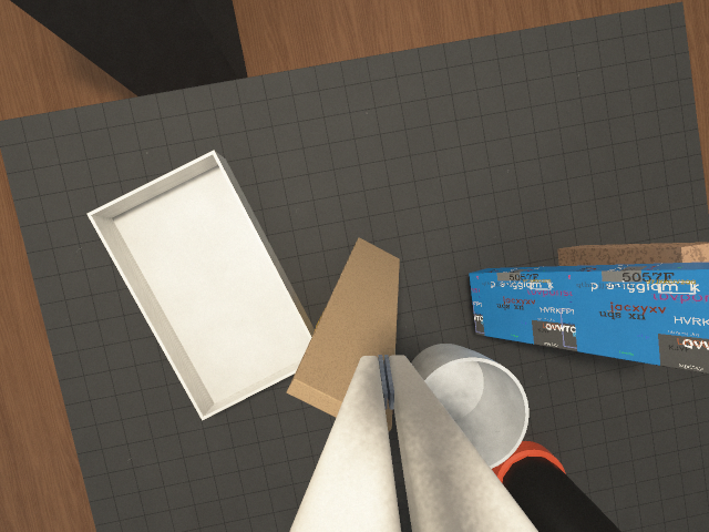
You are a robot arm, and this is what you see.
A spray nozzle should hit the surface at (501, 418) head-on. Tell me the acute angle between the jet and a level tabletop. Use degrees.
7°
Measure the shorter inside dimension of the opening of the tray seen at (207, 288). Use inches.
5.7 in
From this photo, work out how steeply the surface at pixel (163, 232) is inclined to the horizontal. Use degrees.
0°
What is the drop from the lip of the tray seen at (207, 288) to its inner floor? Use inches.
1.1 in
